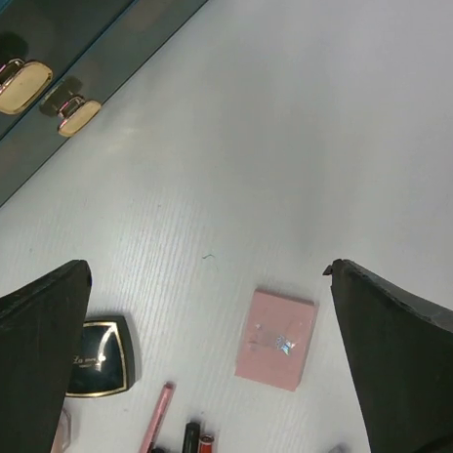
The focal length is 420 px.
The compact at x=103, y=360 sits 253 mm from the gripper's fingertips.
